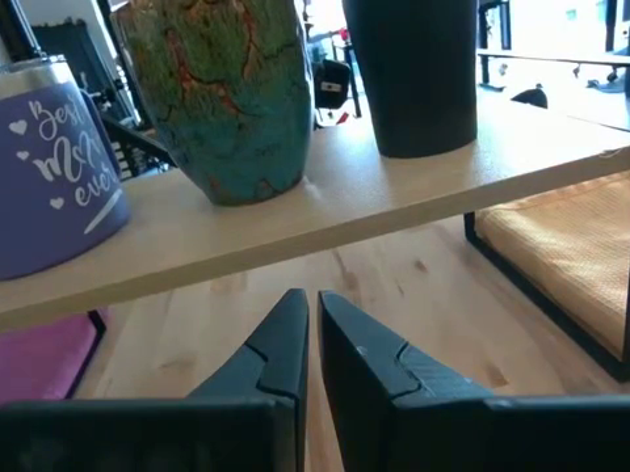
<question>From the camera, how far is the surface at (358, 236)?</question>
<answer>20.1 centimeters.</answer>
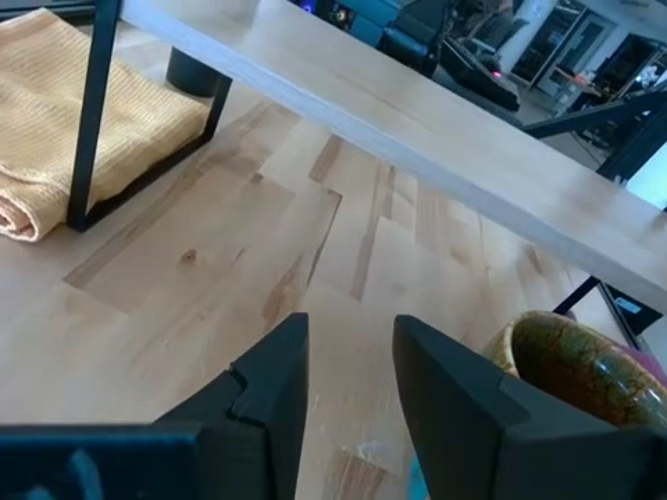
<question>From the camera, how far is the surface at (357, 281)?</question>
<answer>38.4 centimeters.</answer>
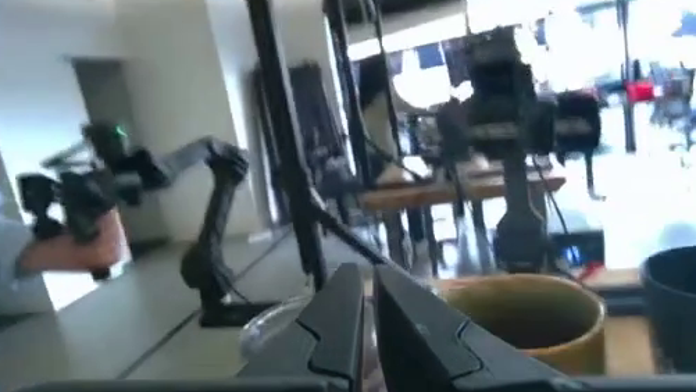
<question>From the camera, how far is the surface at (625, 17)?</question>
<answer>341.4 centimeters.</answer>
